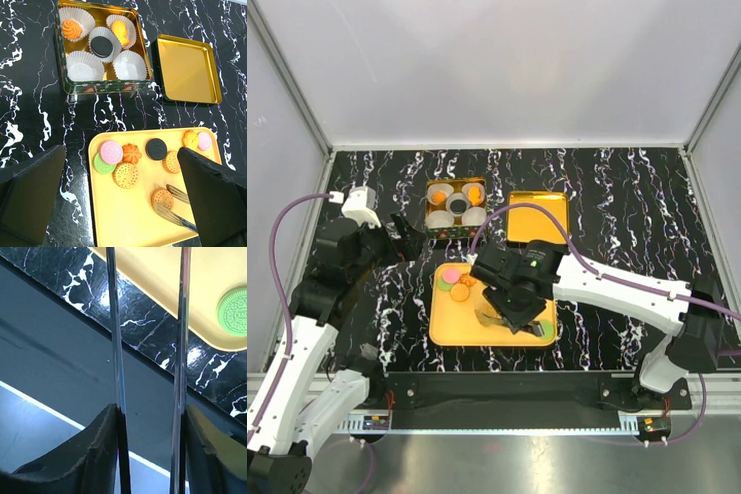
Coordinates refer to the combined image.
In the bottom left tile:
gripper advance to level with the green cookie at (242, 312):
0.124 m.
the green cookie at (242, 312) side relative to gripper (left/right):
Right.
